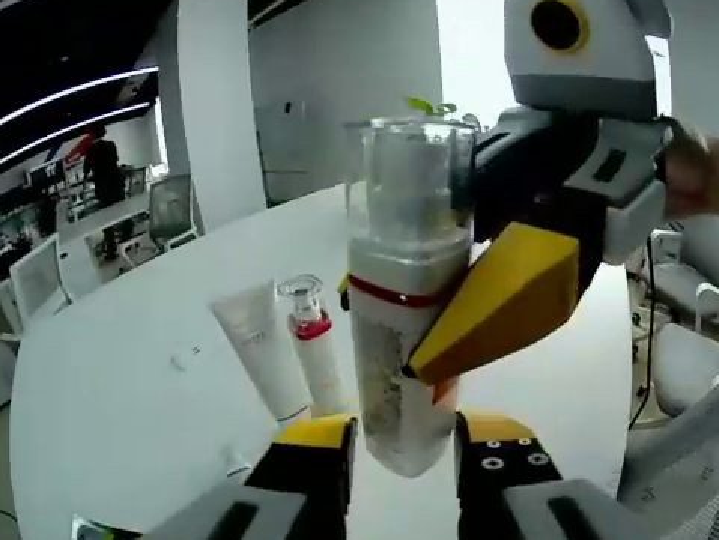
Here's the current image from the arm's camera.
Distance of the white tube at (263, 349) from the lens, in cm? Looks like 26.7 centimeters.
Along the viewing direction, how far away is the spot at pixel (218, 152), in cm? About 251.4 centimeters from the camera.
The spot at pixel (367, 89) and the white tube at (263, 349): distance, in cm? Estimated: 284.0 centimeters.
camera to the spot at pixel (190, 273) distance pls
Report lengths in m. Looks like 0.742 meters.
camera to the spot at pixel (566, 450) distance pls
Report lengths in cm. Looks like 24.4 centimeters.
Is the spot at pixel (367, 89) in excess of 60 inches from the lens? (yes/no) yes
